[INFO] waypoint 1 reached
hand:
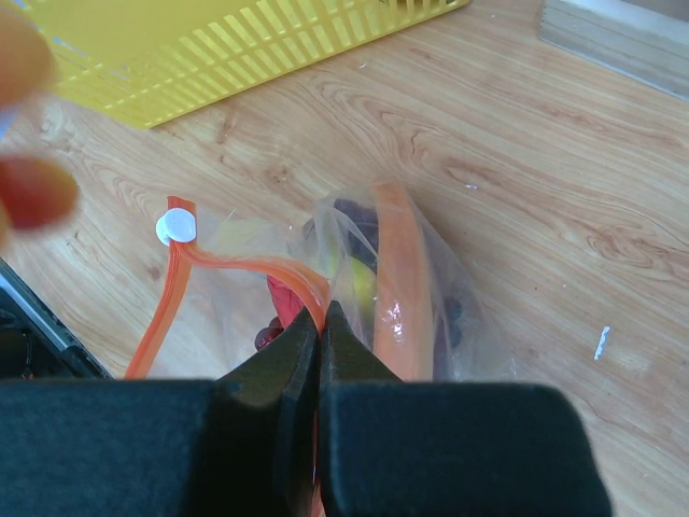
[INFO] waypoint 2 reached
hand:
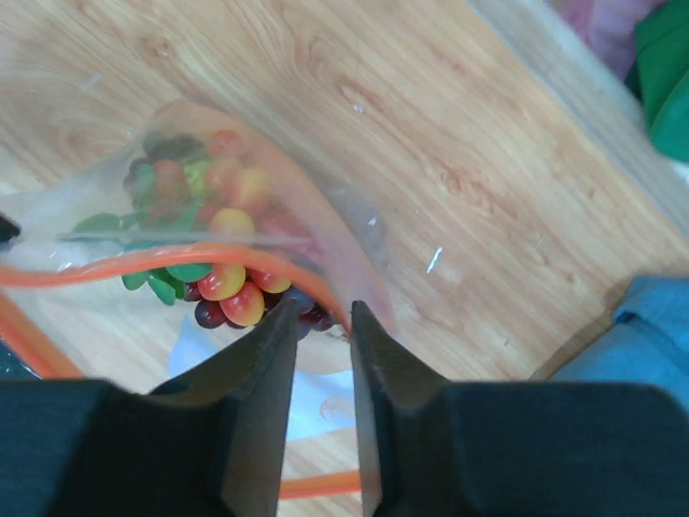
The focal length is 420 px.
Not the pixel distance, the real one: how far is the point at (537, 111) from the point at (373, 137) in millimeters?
158
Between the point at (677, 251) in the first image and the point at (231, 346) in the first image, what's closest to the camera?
point at (677, 251) in the first image
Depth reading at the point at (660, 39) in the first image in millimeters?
286
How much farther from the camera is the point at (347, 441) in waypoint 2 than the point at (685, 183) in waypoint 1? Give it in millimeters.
88
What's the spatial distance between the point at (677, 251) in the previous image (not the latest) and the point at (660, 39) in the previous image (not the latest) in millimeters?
149
